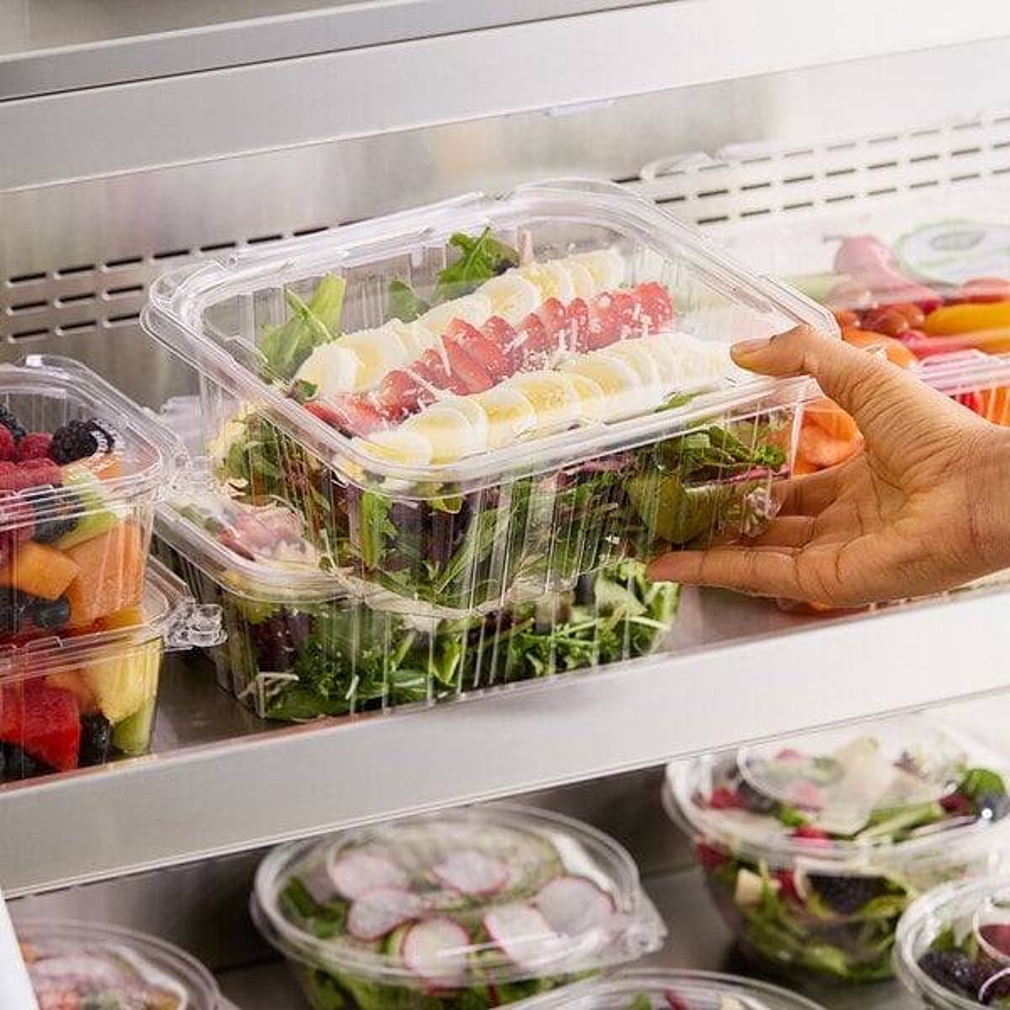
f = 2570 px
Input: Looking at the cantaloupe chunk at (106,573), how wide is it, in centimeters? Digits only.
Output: 3
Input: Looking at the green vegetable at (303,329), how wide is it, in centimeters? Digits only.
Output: 2
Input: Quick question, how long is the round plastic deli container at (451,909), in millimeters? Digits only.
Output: 176
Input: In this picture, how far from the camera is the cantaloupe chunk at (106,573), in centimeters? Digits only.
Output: 84
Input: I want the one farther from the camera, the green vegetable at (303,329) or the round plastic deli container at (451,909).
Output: round plastic deli container
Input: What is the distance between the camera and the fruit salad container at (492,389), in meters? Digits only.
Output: 0.85
